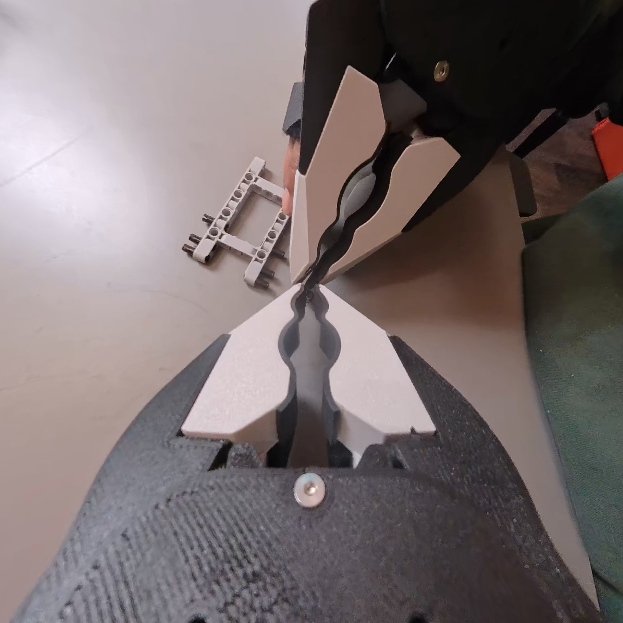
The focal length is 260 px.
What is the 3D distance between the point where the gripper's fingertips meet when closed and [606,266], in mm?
192

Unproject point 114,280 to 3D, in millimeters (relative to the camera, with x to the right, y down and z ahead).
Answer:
(-114, -18, 151)

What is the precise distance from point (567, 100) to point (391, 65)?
9.15 inches

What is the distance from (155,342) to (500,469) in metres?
0.158

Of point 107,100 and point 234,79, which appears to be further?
point 234,79

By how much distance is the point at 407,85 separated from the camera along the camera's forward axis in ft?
0.349

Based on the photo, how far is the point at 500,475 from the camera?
5.6 cm

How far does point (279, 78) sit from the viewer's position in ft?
0.712

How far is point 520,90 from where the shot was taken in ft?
0.339

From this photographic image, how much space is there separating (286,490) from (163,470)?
1.11 inches

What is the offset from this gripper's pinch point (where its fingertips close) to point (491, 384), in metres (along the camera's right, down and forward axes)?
(0.127, 0.066, 0.032)

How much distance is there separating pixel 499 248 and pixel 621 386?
120 millimetres

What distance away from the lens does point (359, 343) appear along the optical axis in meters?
0.093

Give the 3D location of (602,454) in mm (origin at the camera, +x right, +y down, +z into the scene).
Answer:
(173, 85, 155)

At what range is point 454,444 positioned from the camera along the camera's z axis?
6.2cm

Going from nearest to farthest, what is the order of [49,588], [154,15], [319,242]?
1. [49,588]
2. [319,242]
3. [154,15]

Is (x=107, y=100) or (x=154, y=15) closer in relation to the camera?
(x=107, y=100)

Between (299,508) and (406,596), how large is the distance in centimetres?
2.0

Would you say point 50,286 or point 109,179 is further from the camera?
point 109,179

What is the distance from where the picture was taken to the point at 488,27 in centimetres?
9.1

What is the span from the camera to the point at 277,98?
0.211m

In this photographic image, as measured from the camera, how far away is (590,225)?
0.183 m

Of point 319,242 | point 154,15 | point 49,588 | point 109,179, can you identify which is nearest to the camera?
point 49,588

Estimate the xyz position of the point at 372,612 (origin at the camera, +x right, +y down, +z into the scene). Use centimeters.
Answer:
(0.9, 4.3, 3.7)

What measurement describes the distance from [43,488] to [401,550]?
0.165 m

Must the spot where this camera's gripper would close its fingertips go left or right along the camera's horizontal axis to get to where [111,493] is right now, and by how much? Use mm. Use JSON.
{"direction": "left", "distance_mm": 40}

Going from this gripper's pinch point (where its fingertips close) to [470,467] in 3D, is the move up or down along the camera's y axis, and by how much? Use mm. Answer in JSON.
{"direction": "down", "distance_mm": 49}
